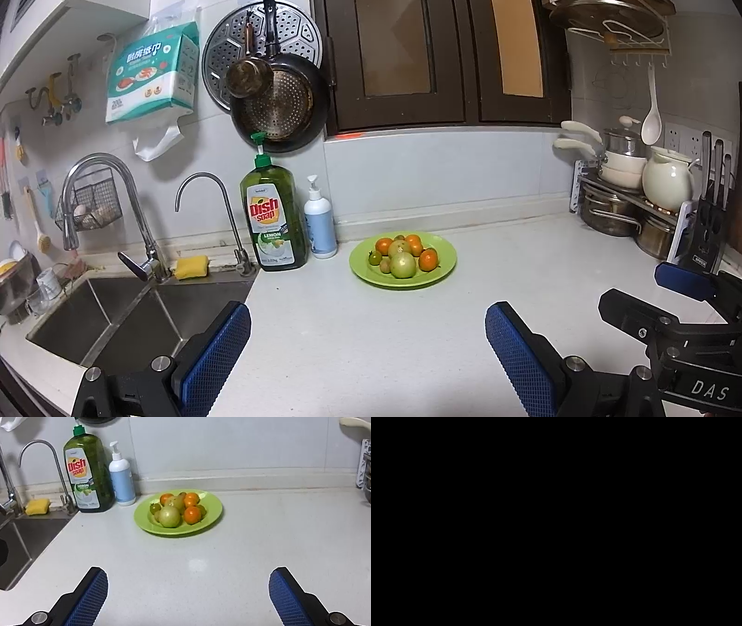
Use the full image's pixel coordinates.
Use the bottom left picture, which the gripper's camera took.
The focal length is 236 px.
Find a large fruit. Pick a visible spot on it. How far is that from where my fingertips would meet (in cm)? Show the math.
Where the fingertips would meet: pixel (189, 568), depth ≈ 12.9 cm
Large fruit: pixel (169, 516), depth ≈ 51.5 cm
Ahead = object depth - fingertip depth = 51.5 - 12.9 = 38.6 cm
Right of the fingertips ≈ -4.2 cm
Down from the fingertips ≈ -0.6 cm
Total distance = √(ahead² + right² + down²) = √(38.6² + (-4.2)² + (-0.6)²) = 38.8 cm
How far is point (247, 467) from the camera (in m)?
0.670
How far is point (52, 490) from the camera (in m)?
0.766
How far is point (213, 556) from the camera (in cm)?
44.2
